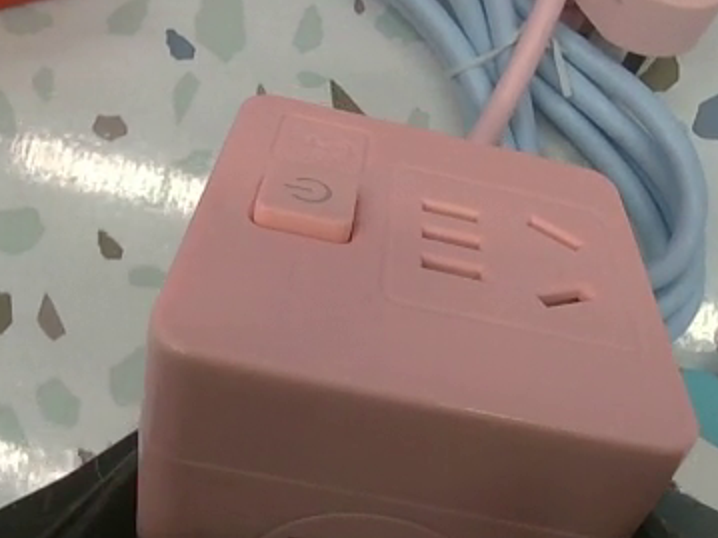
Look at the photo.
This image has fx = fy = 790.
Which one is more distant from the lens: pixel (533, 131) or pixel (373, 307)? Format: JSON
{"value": "pixel (533, 131)"}
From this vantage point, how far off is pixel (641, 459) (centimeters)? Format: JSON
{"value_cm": 8.2}
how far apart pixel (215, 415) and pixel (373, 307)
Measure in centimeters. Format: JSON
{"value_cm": 2.1}
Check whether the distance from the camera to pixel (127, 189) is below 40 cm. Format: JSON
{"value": true}
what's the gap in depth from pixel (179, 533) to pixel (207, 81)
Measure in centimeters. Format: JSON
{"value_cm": 14.3}
